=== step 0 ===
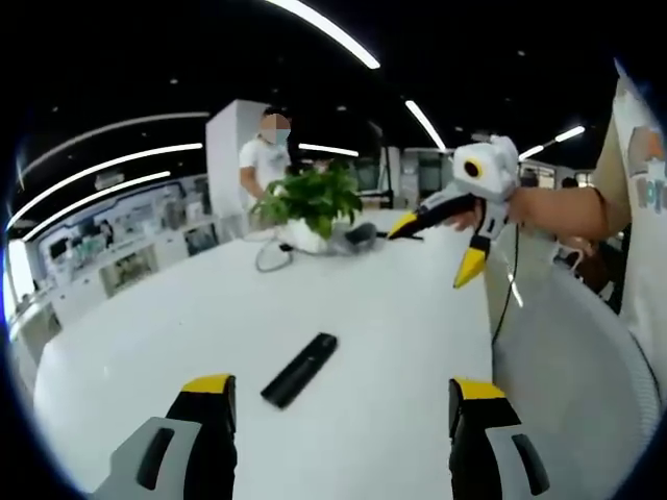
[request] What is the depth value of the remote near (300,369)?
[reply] The remote near (300,369) sits about 0.283 m away.
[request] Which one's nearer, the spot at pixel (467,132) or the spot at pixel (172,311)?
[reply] The spot at pixel (172,311) is the nearer one.
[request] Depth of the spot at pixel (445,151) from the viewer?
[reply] Roughly 3.461 m from the viewpoint.
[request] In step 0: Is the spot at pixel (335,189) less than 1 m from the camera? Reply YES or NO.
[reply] YES
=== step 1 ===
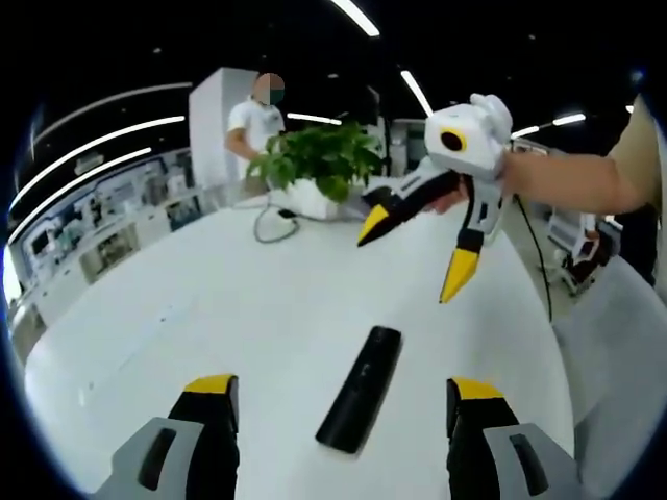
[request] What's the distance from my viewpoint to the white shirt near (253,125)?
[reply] Its depth is about 1.011 m.
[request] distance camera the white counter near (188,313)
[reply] Depth: 0.308 m.
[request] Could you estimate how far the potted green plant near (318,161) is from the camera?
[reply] Maybe 0.499 m.
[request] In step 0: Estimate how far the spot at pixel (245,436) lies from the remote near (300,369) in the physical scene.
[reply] Around 0.127 m.
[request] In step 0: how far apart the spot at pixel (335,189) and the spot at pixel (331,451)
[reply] They're about 0.634 m apart.
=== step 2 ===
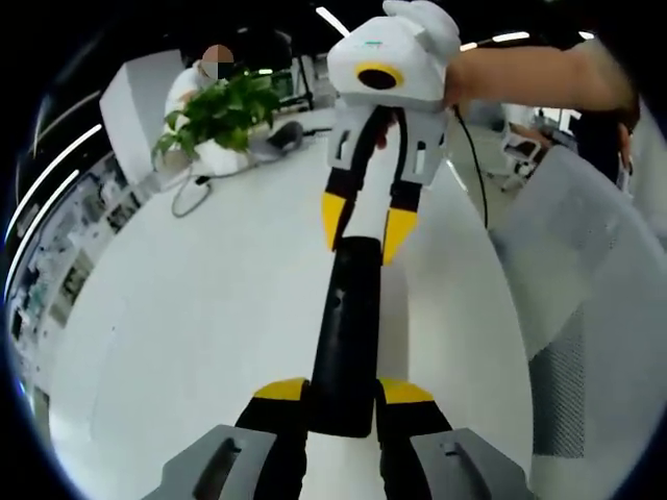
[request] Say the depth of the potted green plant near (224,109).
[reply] Its depth is about 0.346 m.
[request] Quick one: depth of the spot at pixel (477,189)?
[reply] Around 1.576 m.
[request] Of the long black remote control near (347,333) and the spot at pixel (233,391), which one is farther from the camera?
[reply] The spot at pixel (233,391) is the farther one.
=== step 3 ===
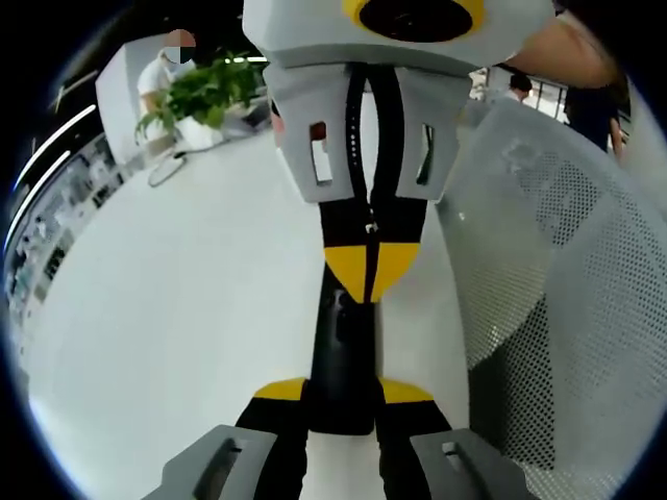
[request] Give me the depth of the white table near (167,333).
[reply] I'd estimate 0.158 m.
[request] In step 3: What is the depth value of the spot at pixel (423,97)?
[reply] About 0.065 m.
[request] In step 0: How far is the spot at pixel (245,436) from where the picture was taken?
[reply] I'd estimate 0.185 m.
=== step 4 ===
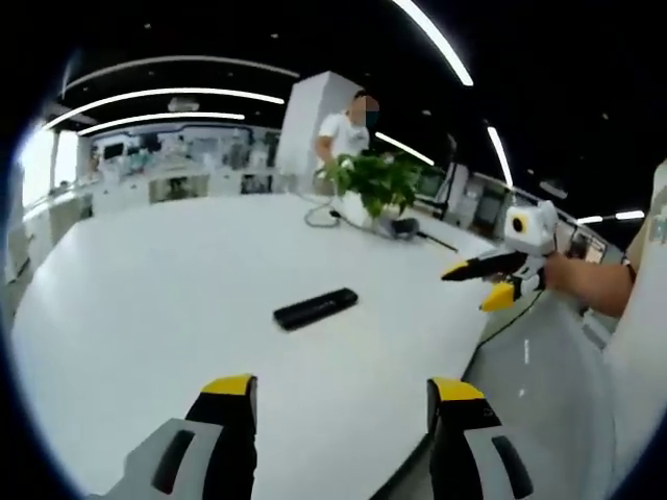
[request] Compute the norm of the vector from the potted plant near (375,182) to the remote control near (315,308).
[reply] Estimated: 0.510 m.
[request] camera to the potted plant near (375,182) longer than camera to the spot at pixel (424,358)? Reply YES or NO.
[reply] YES
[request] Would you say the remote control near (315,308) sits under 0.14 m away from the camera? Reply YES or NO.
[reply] NO
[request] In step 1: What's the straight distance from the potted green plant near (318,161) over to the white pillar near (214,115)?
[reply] Roughly 2.224 m in a straight line.
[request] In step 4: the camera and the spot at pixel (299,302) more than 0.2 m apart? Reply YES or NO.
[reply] YES
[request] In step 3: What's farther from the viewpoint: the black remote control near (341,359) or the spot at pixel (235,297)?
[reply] The spot at pixel (235,297), by depth.
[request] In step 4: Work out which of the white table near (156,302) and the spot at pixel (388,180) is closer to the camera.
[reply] The nearer one is the white table near (156,302).
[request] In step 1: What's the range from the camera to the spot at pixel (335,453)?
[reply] I'd say 0.143 m.
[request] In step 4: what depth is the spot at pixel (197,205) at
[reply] 0.723 m, roughly.
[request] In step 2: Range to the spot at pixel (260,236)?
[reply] The camera is 0.303 m from the spot at pixel (260,236).
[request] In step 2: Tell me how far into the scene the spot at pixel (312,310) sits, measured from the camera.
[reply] Looks like 0.213 m.
